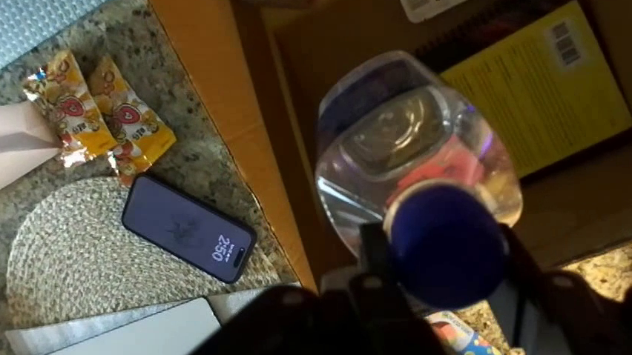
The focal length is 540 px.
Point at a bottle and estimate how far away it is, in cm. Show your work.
Location: (407, 138)
Edges: (317, 165), (492, 130)
Apparent size = √((492 − 317)² + (165 − 130)²) = 178 px
Real size ≈ 6.6 cm
Depth = focal length × real size ÷ apparent size = 540 × 6.6 ÷ 178 = 20.0 cm
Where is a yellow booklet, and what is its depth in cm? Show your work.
Location: (535, 81)
Edges: (507, 36), (572, 154)
Apparent size = √((572 − 507)² + (154 − 36)²) = 135 px
Real size ≈ 13.9 cm
Depth = focal length × real size ÷ apparent size = 540 × 13.9 ÷ 135 = 55.6 cm
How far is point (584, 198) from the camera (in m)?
0.471
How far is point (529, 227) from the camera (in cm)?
46.7
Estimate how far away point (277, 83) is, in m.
0.571
